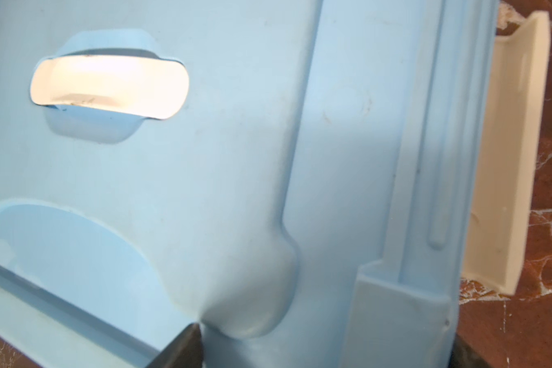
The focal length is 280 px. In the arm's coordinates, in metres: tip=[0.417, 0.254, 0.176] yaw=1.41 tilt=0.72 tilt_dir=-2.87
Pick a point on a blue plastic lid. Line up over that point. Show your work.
Blue plastic lid: pixel (268, 215)
Spot straight below the gripper: (310, 336)
Error right in the image ≈ -0.010 m
Error up in the image ≈ 0.038 m
Image right, in the arm's axes = (cos(yaw), sin(yaw)) = (cos(1.41), sin(1.41)) = (0.160, 0.987)
Image up, in the arm's axes = (-sin(yaw), cos(yaw)) = (-0.987, 0.160)
Move = error right · image right + error up · image up = -0.010 · (0.160, 0.987) + 0.038 · (-0.987, 0.160) = (-0.039, -0.004) m
Goal = tip + move = (0.417, 0.254) + (-0.039, -0.004) = (0.378, 0.250) m
Distance to move = √((-0.039)² + (-0.004)²) = 0.039 m
Lined up already (within 0.02 m)? 0.039 ≥ 0.02, so no
